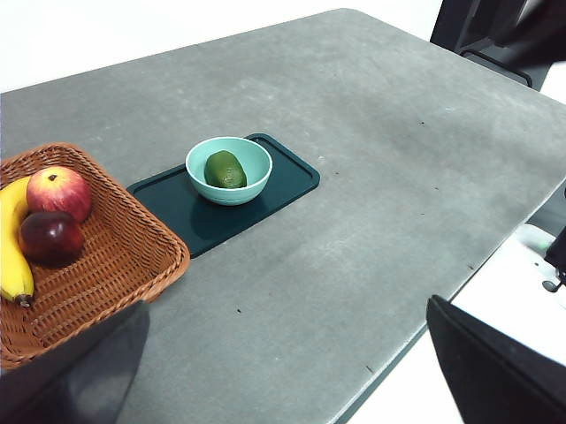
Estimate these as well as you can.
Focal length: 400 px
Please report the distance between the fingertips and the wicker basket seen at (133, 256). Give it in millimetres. roughly 418 millimetres
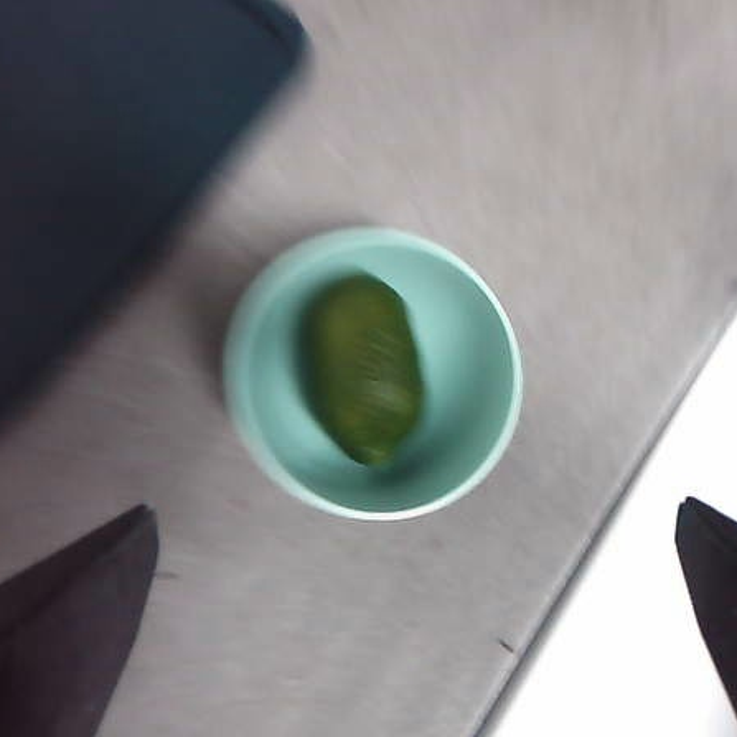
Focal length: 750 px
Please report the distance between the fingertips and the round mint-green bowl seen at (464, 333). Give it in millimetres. roughly 227 millimetres
